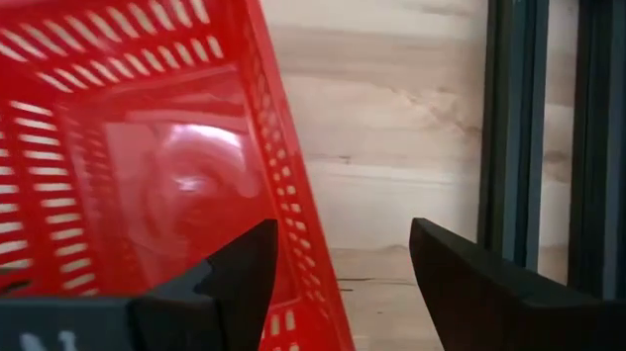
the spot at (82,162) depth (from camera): 0.154 metres
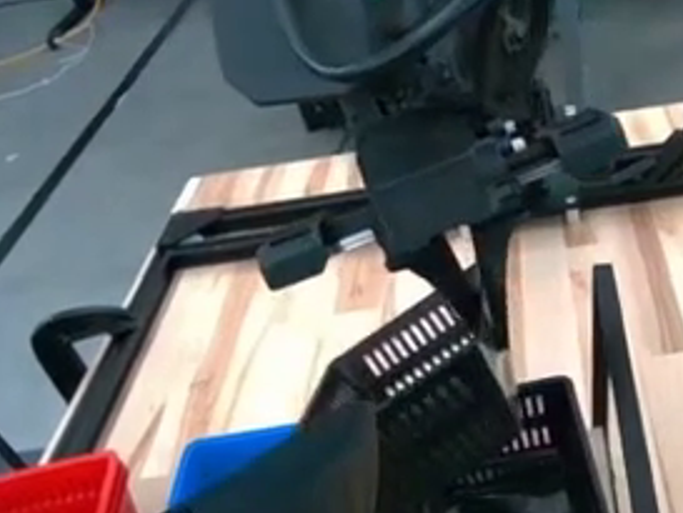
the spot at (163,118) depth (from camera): 3.430 metres
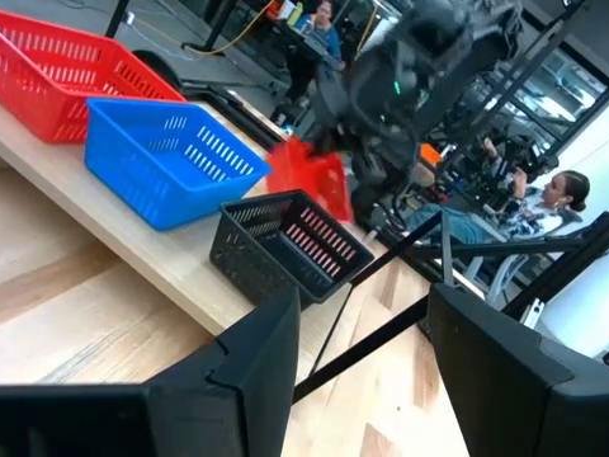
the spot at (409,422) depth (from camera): 0.421 metres
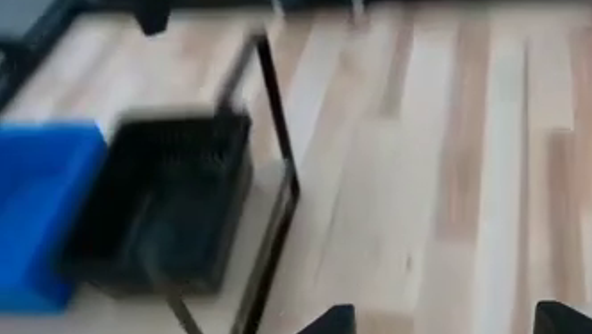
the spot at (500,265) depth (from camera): 0.450 metres
